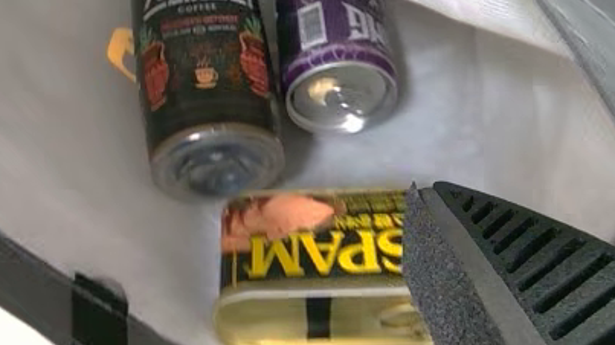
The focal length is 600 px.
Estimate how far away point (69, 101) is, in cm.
24.4
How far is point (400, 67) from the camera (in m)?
0.335
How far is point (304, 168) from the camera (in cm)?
30.5
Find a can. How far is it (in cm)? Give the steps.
Location: (339, 81)
Edges: (279, 47), (390, 41)
Apparent span = sqrt((390 - 279)^2 + (47 - 41)^2) = 111 px
Real span ≈ 5.3 cm
Distance from the camera = focal length * real span / apparent span = 600 * 5.3 / 111 = 28.6 cm
